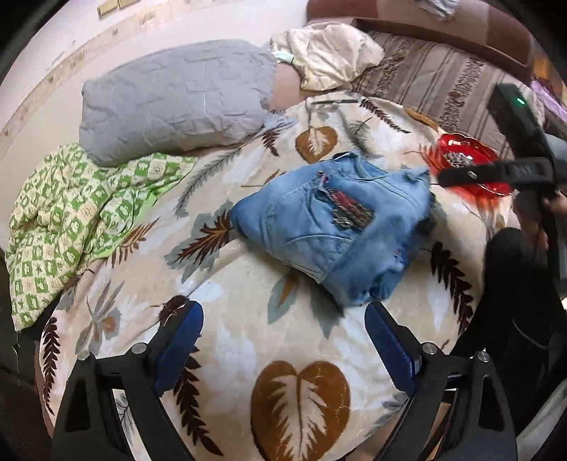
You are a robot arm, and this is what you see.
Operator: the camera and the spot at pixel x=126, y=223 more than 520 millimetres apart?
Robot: no
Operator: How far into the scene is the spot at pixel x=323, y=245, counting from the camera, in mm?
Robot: 213 millimetres
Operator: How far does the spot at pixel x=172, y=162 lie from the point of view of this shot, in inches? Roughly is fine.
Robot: 17 inches
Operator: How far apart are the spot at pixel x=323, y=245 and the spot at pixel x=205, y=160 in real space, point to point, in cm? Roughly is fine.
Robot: 42 centimetres
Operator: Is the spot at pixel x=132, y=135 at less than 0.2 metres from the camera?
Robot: no
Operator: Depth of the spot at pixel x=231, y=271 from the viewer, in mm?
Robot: 288 millimetres
